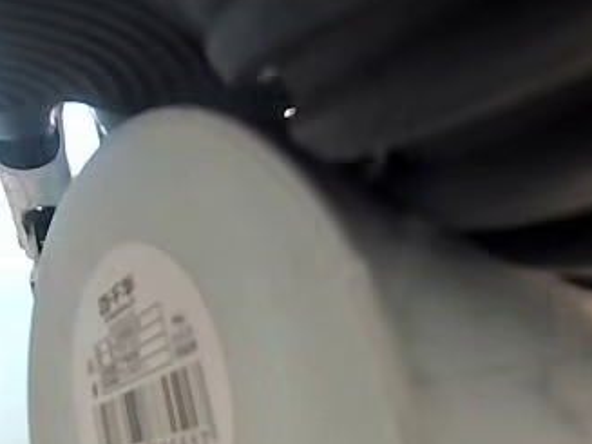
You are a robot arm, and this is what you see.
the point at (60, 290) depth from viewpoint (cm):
9.4
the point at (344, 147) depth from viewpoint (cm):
6.3
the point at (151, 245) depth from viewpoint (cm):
7.6
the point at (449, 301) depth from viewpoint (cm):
6.0
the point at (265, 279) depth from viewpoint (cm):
6.3
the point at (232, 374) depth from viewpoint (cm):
6.6
